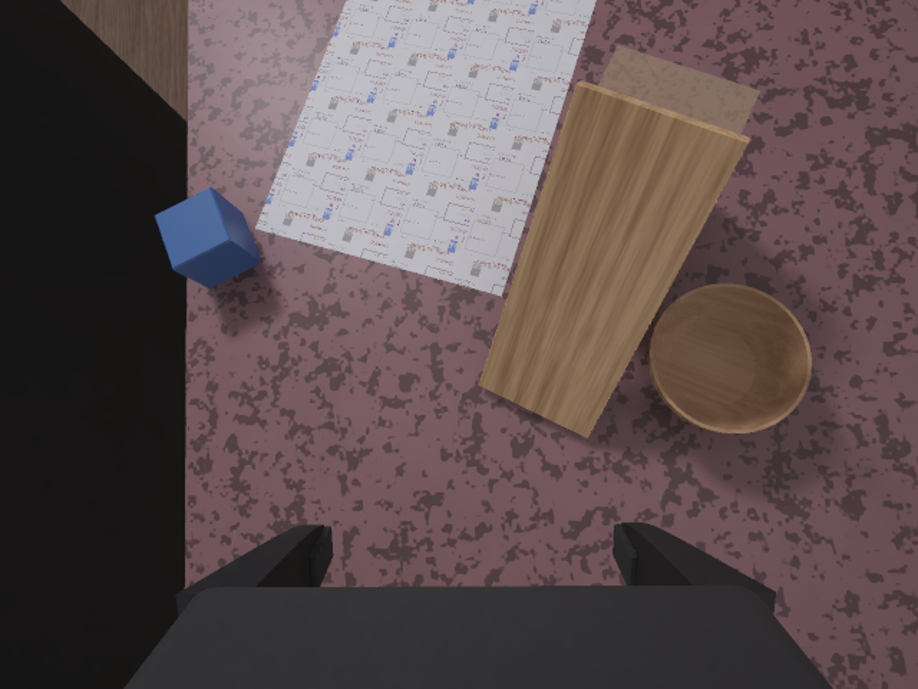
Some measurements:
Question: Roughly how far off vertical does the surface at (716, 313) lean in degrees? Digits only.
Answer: 44

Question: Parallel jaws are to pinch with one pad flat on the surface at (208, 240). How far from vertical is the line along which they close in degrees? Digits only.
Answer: 1

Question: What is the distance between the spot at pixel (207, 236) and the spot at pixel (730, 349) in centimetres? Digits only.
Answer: 37.5

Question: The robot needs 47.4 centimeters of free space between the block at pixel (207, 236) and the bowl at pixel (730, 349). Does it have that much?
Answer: no

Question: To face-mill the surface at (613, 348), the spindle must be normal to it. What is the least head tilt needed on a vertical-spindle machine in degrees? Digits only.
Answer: 46

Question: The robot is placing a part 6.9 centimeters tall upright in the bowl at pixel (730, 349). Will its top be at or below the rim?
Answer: no

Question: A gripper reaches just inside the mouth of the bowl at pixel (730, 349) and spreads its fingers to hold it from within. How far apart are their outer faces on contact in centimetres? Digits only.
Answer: 8.9

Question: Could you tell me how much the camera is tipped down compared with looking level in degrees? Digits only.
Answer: 76

